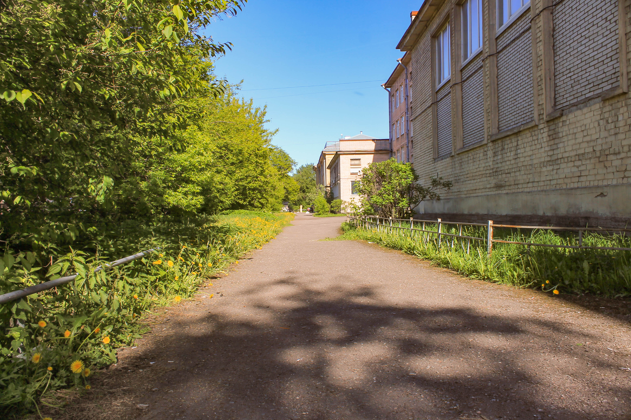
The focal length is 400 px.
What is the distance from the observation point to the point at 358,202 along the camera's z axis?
1914 cm

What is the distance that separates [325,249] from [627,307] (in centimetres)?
803

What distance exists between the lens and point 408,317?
4.41 m

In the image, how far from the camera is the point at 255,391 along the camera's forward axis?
271cm

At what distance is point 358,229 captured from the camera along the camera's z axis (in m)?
17.0

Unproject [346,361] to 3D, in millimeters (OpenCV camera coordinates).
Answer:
(245, 1213, 3180)

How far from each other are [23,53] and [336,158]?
51808mm

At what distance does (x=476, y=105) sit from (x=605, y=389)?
43.3ft

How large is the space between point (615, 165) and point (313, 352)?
7581 mm

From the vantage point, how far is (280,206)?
124 ft

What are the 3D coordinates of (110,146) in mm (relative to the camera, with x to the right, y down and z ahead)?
(-1989, -619, 3854)

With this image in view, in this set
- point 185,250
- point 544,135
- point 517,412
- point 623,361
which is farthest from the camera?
point 544,135

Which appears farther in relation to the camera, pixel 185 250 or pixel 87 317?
pixel 185 250

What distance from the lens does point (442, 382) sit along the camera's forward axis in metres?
2.75

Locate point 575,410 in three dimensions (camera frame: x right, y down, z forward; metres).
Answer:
(1.52, 1.18, 2.33)

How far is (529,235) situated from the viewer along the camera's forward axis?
9211 millimetres

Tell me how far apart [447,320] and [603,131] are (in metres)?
6.50

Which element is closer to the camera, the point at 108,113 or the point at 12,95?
the point at 12,95

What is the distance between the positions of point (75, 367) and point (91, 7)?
2.91 m

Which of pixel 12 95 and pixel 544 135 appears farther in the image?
pixel 544 135

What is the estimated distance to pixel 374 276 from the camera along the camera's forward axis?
23.3 feet

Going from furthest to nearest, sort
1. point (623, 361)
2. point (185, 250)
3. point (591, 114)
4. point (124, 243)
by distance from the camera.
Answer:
point (591, 114) → point (185, 250) → point (124, 243) → point (623, 361)

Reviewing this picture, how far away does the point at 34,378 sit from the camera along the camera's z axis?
2.60 meters
